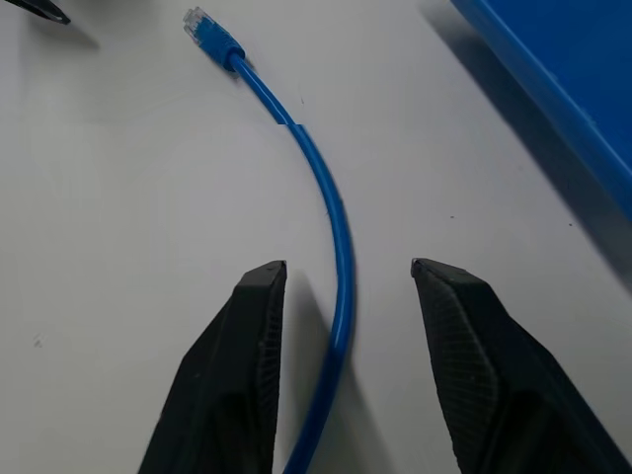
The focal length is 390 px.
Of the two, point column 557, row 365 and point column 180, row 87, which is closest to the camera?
point column 557, row 365
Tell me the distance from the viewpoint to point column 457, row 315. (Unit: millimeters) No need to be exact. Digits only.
71
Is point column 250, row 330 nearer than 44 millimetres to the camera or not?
no
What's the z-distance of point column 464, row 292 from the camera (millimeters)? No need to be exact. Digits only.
73
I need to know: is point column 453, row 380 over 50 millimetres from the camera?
yes
